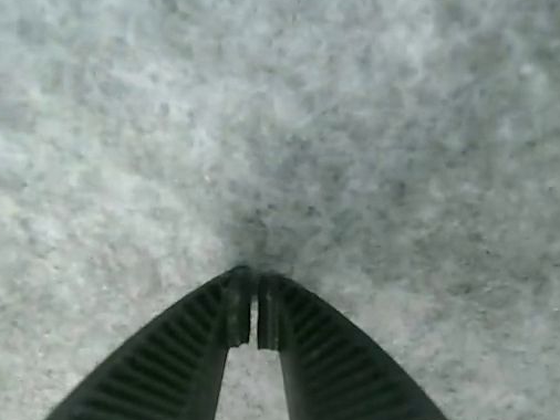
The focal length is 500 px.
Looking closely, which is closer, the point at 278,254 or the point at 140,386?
the point at 140,386

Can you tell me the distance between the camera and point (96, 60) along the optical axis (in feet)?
0.322

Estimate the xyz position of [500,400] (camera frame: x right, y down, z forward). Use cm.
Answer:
(5.9, 5.1, 13.2)

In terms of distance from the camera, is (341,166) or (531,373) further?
(531,373)

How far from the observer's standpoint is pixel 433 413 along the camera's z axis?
82mm

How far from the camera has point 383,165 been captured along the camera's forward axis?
0.346 feet

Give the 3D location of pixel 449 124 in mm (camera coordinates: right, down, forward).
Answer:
(35, -18, 101)

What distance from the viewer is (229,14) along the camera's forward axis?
3.70 inches

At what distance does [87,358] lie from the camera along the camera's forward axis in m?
0.131

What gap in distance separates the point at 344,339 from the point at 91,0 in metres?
0.081

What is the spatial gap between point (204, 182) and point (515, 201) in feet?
0.223

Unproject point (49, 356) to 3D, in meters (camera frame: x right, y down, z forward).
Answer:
(-0.059, 0.038, 0.131)

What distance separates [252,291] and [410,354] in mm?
44

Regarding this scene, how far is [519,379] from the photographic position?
0.129 meters

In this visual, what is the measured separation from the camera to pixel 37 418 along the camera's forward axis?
0.140m

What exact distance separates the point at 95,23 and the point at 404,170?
0.222 feet

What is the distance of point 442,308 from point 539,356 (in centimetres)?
3.0

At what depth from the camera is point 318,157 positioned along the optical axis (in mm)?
105

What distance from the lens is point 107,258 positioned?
4.63 inches

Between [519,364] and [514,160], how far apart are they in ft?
0.184

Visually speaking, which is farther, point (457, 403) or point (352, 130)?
point (457, 403)
